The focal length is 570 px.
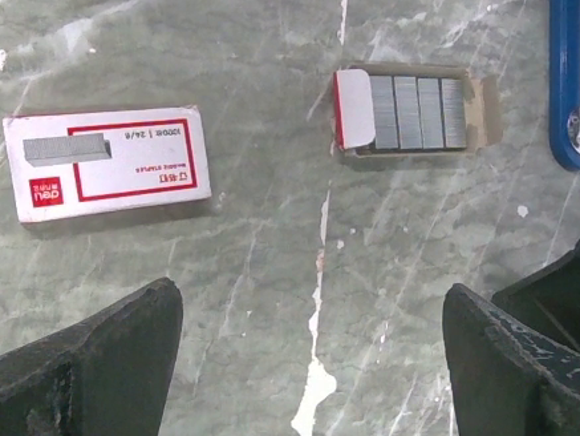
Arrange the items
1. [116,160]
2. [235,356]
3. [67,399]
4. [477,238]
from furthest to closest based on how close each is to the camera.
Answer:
[477,238] > [235,356] > [116,160] > [67,399]

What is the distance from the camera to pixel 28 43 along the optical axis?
222 mm

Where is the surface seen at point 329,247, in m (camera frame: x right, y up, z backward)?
(0.019, -0.014, -0.263)

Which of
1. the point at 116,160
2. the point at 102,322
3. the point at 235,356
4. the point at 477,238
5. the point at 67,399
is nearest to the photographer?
the point at 67,399

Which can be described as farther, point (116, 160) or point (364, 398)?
point (364, 398)

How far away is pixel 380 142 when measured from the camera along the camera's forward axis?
0.878 feet

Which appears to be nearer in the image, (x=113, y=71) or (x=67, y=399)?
(x=67, y=399)

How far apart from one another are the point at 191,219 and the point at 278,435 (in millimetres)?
101

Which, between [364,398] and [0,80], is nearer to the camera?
[0,80]

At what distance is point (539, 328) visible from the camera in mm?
246

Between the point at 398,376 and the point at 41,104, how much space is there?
195 millimetres

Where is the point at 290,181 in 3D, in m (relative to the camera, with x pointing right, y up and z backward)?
(0.000, 0.016, -0.257)

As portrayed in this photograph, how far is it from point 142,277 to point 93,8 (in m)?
0.107

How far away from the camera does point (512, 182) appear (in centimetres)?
30.3

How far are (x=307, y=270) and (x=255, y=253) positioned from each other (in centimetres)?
2.5

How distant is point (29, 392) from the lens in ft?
0.266

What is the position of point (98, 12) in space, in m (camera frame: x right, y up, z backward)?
(-0.075, 0.080, -0.231)

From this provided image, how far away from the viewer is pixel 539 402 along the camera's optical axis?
0.079 m

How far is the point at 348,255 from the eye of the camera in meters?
0.266

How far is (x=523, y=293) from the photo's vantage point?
0.833 ft

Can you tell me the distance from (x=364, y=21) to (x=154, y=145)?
0.397ft

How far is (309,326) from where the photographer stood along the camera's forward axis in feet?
0.846

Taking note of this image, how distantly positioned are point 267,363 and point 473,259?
0.120 metres
